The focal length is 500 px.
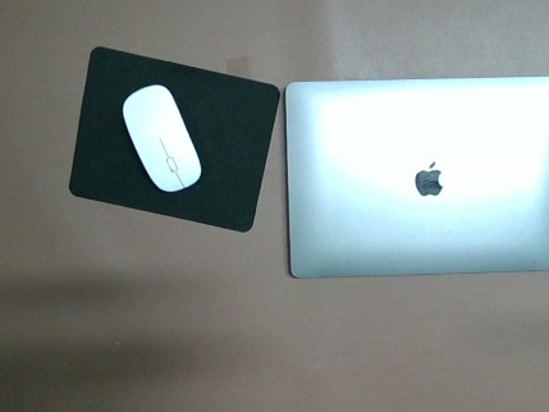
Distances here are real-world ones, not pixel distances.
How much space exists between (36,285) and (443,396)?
48.0 cm

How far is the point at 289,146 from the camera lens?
53.6 centimetres

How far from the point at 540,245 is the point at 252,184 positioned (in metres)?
0.33

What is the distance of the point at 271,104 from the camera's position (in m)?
0.54

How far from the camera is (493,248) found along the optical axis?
0.54 meters

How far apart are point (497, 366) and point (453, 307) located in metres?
0.09

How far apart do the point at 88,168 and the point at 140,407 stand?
27.6 cm

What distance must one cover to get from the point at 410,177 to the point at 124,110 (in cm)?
30.8

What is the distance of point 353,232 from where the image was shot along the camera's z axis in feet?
1.77

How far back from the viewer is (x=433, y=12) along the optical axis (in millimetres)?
535

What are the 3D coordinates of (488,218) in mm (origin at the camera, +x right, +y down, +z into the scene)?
(235, 14, 539)

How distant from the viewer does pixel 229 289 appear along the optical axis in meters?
0.55

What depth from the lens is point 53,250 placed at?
54.9 cm

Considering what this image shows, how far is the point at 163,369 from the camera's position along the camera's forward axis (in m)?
0.55

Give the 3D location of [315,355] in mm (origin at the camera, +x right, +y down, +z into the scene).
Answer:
(47, 170, 552)

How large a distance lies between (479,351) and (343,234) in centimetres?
20.9

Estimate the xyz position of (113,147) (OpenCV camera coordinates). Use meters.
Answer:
(-0.172, -0.061, 0.542)

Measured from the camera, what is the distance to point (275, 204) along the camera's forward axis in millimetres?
545
